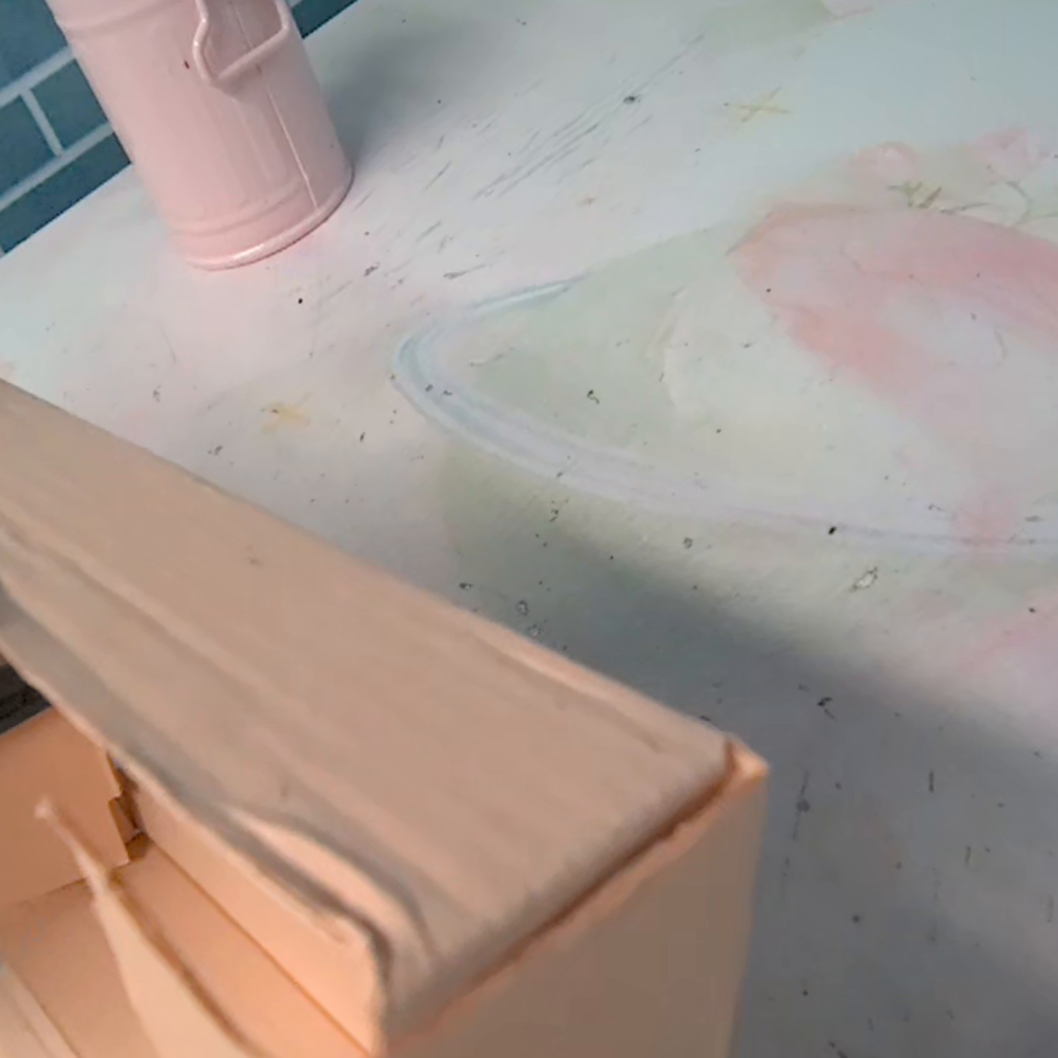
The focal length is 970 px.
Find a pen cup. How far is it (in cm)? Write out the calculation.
Position in the image: (174, 16)
Endpoints: (113, 125), (297, 27)
Span in the image = sqrt((297 - 113)^2 + (125 - 27)^2) = 208 px
True span: about 8.8 cm
Depth = focal length * true span / span in the image = 970 * 8.8 / 208 = 41.0 cm
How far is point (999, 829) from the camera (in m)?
0.204
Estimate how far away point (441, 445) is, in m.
0.334
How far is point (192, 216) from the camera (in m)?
0.442
